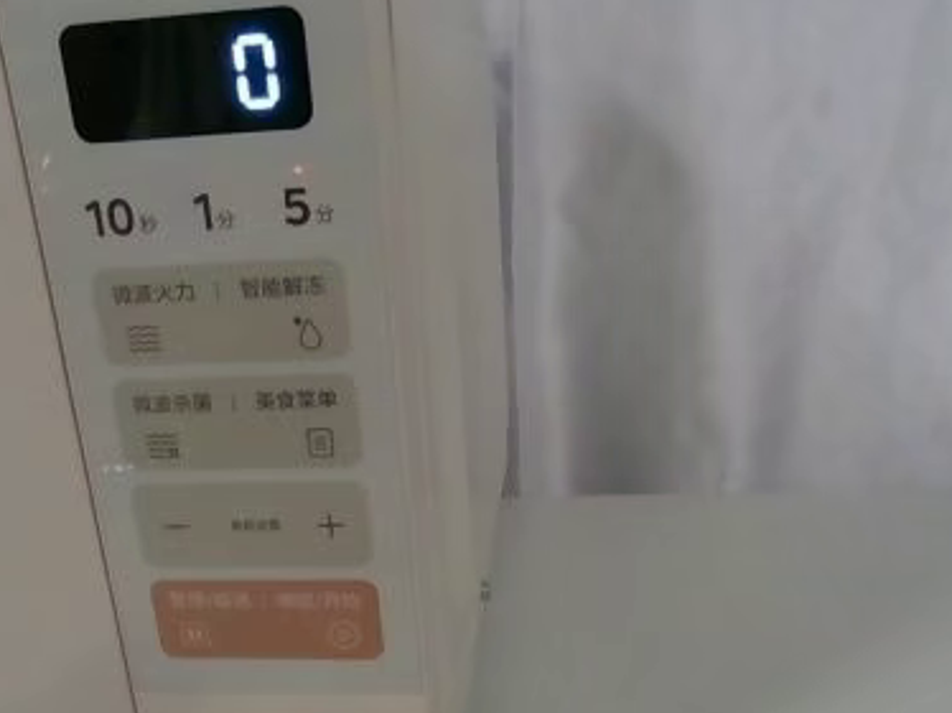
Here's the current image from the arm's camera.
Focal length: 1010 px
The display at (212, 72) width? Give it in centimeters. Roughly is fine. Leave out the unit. 2
